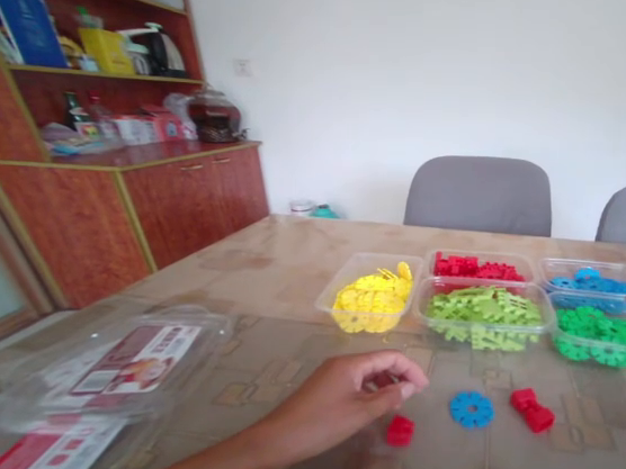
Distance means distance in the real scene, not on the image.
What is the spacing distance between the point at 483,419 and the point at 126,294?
507mm

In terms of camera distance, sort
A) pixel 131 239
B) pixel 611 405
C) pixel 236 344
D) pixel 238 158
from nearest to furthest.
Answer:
pixel 611 405, pixel 236 344, pixel 131 239, pixel 238 158

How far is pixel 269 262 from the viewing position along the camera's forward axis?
659mm

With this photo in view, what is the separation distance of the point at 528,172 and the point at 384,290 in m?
0.687

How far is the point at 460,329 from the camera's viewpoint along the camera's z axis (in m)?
0.378

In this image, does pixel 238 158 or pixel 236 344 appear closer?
pixel 236 344

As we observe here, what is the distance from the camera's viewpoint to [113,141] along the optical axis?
5.644ft

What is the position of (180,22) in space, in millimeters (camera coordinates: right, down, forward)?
(-510, -1161, 1698)

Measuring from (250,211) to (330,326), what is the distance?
1.621 meters

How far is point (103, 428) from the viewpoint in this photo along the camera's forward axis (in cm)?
37.7

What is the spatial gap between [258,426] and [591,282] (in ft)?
1.537

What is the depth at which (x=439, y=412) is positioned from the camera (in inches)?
12.62

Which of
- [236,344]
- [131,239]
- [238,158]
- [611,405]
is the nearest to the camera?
[611,405]

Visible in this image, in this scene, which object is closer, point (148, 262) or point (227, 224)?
point (148, 262)

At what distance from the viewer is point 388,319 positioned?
0.438m

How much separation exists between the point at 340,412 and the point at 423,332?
184mm

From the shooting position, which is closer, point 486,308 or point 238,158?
point 486,308

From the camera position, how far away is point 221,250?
726 mm

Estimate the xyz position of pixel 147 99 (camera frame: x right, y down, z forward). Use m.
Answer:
(-0.664, -0.778, 1.858)

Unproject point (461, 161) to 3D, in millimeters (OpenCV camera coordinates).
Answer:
(392, -266, 901)

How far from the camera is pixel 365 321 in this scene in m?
0.446

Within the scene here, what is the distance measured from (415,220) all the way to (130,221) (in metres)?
0.974

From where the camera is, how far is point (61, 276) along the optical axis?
1791 millimetres
